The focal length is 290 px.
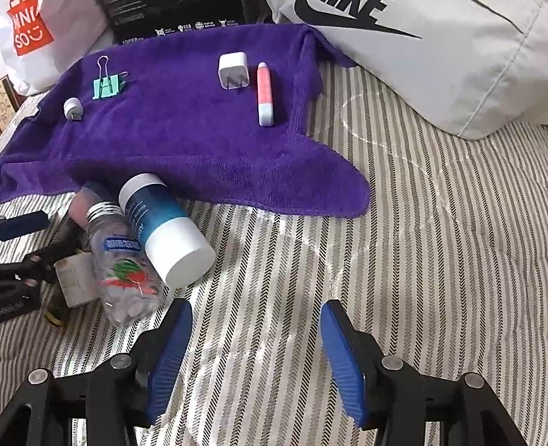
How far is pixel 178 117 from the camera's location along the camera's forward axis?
248 millimetres

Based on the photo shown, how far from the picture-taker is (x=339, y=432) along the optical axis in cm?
12.6

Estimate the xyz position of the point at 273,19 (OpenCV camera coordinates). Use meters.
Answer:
(0.003, -0.260, 0.309)

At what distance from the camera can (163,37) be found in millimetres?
285

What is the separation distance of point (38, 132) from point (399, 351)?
418 mm

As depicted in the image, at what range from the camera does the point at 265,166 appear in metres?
0.166

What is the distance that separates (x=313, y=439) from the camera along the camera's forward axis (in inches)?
4.92

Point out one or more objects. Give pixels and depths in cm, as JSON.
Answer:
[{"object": "striped bed", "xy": [417, 240], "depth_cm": 17.4}]

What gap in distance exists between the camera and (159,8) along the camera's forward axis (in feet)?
0.982

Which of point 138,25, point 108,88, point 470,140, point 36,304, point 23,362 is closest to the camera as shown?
point 36,304

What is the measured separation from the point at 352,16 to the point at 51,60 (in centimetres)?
42.0

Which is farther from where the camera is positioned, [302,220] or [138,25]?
[138,25]

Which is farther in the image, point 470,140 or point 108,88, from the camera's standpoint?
point 108,88

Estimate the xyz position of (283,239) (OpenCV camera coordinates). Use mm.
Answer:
(6, 11, 184)

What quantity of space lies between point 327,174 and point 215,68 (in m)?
0.197

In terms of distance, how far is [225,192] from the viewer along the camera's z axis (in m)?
0.189

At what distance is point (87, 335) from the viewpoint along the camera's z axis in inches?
6.39

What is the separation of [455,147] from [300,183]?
5.99 inches
